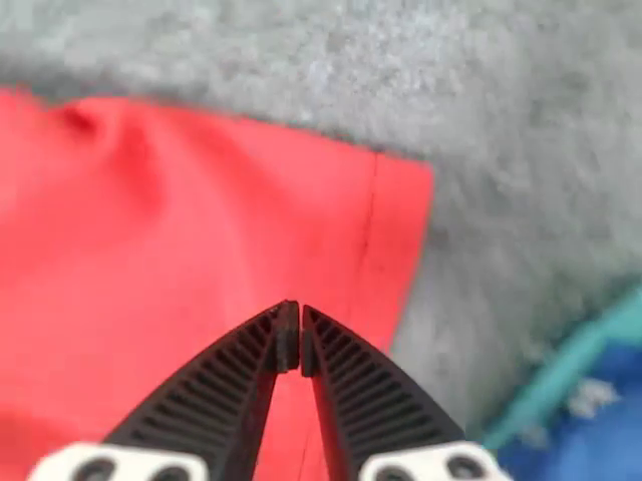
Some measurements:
Query: Find out if the surface at (135, 267) is farther than 10 centimetres from the camera
True or false?
Result: True.
Query: Estimate the distance from the camera to the surface at (609, 215). Measure in centimetres. Round it. Spell it out.
Result: Seventeen centimetres.
Query: How far off is the surface at (209, 290) from the surface at (387, 135)? Measure in centimetres. Round it. Spell it out.
Result: Eight centimetres.
Query: In this picture, how far from the camera is the surface at (403, 173)? Measure in centimetres. Round it. Spell it out.
Result: Fifteen centimetres.
Query: Between the surface at (403, 173) and the surface at (291, 273), how far is it? Measure in centimetres. Round it. Spell it out.
Result: Five centimetres.
Query: Please verify whether the lens is less than 30 centimetres from the surface at (291, 273). True or false?
Result: True.
